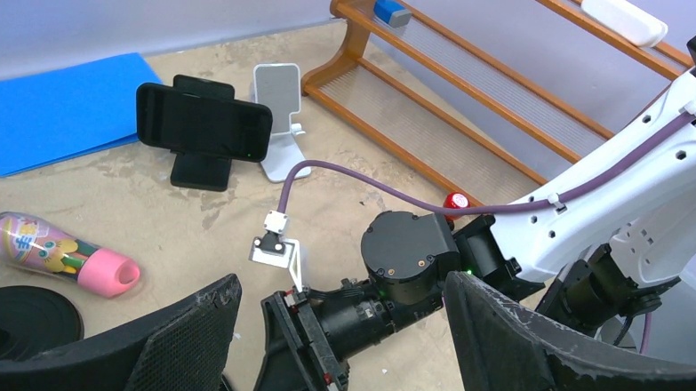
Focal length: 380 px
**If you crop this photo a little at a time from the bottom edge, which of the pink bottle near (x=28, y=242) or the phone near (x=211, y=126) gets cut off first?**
the pink bottle

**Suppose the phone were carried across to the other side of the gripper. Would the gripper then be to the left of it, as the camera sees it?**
yes

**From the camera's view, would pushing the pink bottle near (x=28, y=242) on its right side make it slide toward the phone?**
no

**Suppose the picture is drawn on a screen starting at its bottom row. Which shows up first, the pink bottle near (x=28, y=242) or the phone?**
the pink bottle

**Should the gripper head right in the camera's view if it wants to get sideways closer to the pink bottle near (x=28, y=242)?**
no

